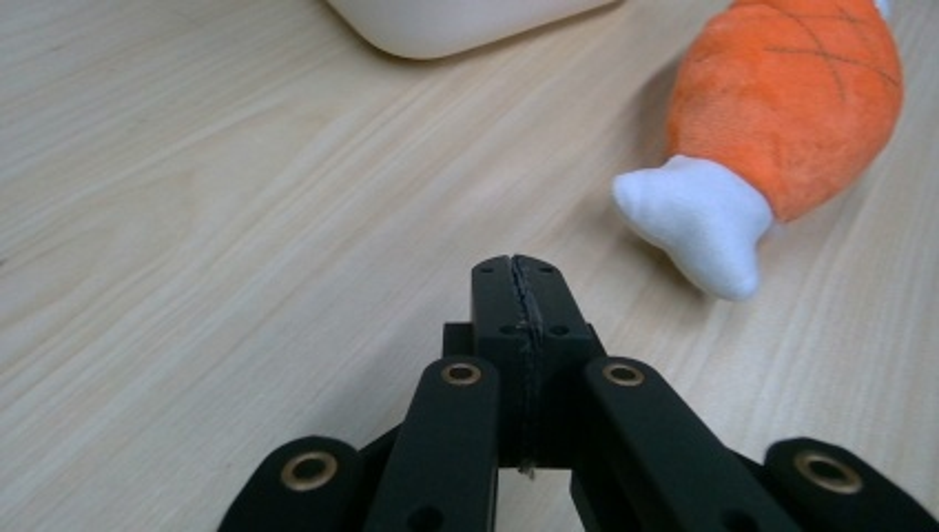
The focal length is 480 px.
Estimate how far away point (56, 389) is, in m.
0.125
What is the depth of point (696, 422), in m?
0.061
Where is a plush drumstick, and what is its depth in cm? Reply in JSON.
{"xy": [787, 98], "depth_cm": 15.0}
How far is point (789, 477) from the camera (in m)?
0.055
